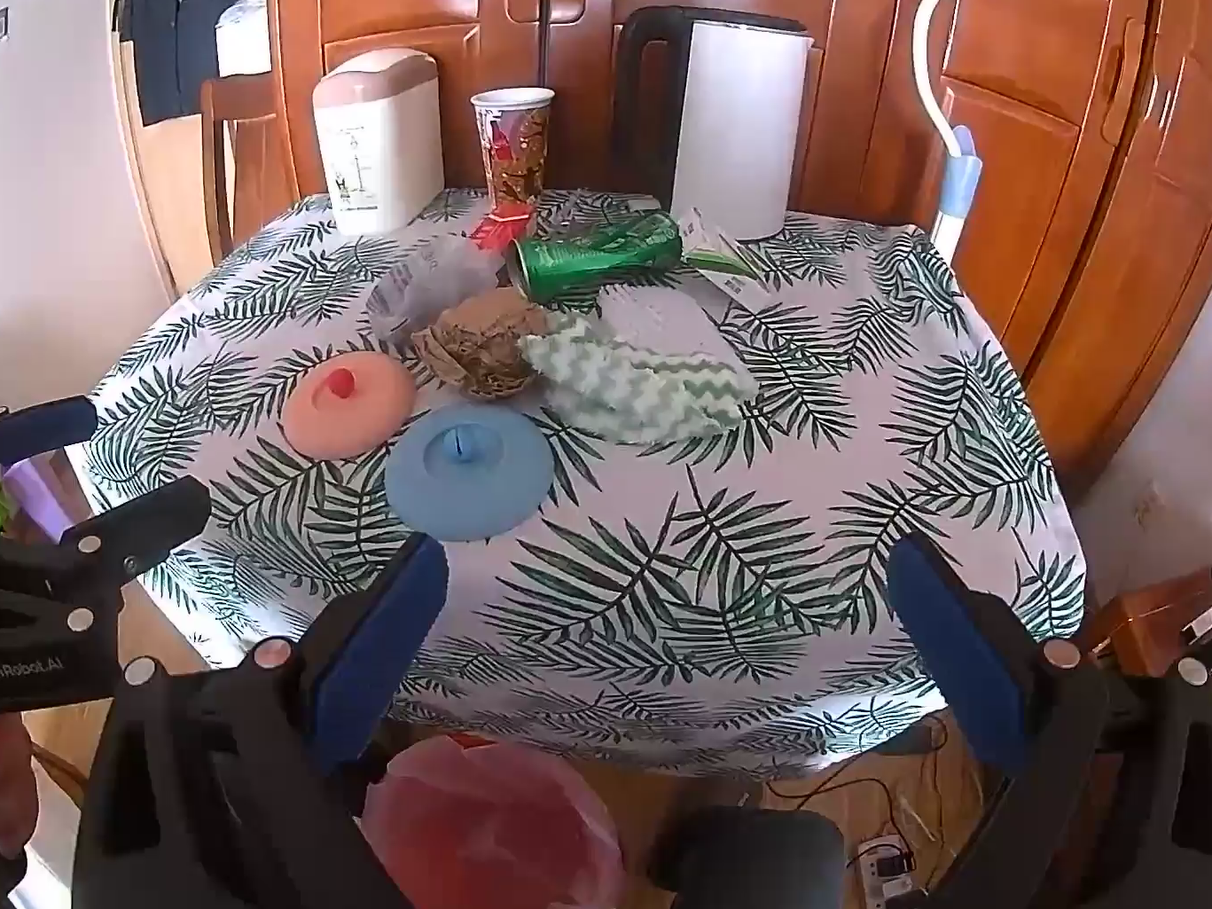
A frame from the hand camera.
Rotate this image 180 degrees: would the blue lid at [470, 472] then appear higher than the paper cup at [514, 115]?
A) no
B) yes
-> B
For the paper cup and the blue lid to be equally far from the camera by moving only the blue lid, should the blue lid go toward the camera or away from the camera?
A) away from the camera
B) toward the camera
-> A
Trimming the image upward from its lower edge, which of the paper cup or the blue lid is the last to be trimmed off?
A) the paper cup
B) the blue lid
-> A
